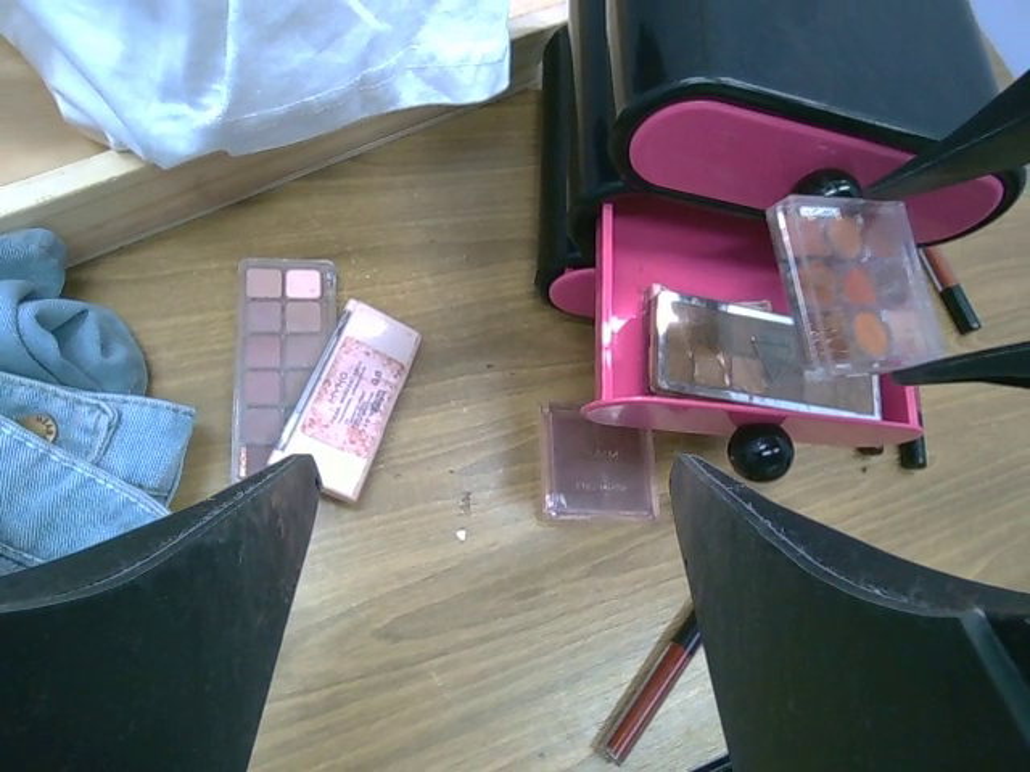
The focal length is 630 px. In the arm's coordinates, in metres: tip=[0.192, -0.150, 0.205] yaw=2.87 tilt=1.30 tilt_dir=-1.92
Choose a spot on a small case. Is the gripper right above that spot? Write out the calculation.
Small case: pixel (860, 301)
Where the gripper would land: (409, 578)
Offset right in the picture ~ 0.151 m
Offset up in the picture ~ 0.088 m
Picture right, in the arm's axes = (cos(yaw), sin(yaw)) = (cos(2.87), sin(2.87)) = (-0.963, 0.268)
Picture up, in the arm's axes = (-sin(yaw), cos(yaw)) = (-0.268, -0.963)
Move = offset right * picture right + offset up * picture up = 0.151 * (-0.963, 0.268) + 0.088 * (-0.268, -0.963) = (-0.169, -0.044) m
Goal = tip + move = (0.192, -0.150) + (-0.169, -0.044) = (0.023, -0.194) m
Length of the move = sqrt((-0.169)**2 + (-0.044)**2) = 0.175 m
Lined up (within 0.02 m)? 0.175 >= 0.02, so no
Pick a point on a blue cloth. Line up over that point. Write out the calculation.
Blue cloth: pixel (61, 341)
Where the gripper would land: (409, 578)
Offset right in the picture ~ -0.167 m
Offset up in the picture ~ 0.093 m
Picture right, in the arm's axes = (cos(yaw), sin(yaw)) = (cos(2.87), sin(2.87)) = (-0.963, 0.268)
Picture up, in the arm's axes = (-sin(yaw), cos(yaw)) = (-0.268, -0.963)
Move = offset right * picture right + offset up * picture up = -0.167 * (-0.963, 0.268) + 0.093 * (-0.268, -0.963) = (0.136, -0.134) m
Goal = tip + move = (0.192, -0.150) + (0.136, -0.134) = (0.328, -0.284) m
Length of the move = sqrt(0.136**2 + (-0.134)**2) = 0.191 m
Lined up already (within 0.02 m)? 0.191 >= 0.02, so no
